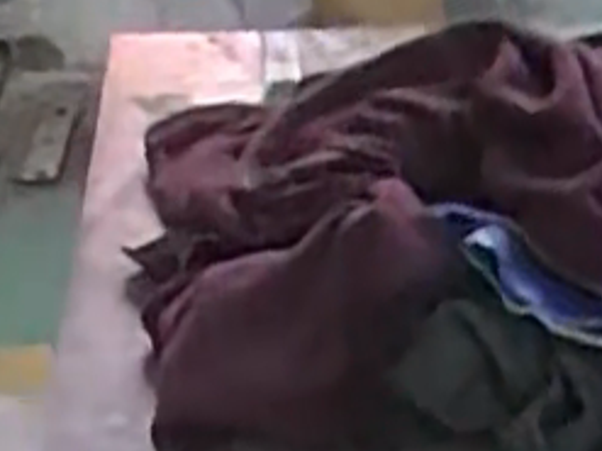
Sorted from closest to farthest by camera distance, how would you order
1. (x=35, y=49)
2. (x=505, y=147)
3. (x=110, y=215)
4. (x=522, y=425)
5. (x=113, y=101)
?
(x=522, y=425), (x=505, y=147), (x=110, y=215), (x=113, y=101), (x=35, y=49)

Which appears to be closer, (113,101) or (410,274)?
(410,274)

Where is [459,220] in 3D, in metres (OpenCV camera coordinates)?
(0.068, -0.002, 0.610)

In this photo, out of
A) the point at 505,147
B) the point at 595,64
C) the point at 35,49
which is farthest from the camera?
the point at 35,49

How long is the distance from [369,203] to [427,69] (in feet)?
0.347

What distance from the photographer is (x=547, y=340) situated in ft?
1.876

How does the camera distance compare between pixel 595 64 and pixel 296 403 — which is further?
pixel 595 64

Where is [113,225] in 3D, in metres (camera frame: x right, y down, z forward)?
(-0.104, 0.000, 0.791)

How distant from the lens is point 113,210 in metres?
0.806

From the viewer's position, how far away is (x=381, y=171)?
2.077 feet

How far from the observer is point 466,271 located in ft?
1.880

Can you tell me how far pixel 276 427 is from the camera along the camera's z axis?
58.6 cm

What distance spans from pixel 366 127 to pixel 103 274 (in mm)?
167

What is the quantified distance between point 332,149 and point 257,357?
0.364 feet

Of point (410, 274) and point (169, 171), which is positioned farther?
point (169, 171)

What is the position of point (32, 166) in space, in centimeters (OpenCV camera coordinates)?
(-43.6, -9.5, 231.6)

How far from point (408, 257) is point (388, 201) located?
3.8 cm

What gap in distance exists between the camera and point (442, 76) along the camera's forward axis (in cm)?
67.6

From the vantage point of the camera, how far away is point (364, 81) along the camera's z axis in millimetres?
712

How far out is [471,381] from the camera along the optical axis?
0.570m

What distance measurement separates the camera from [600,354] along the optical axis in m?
0.566

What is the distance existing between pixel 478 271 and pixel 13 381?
3.549 ft

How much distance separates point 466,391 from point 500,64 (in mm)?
161
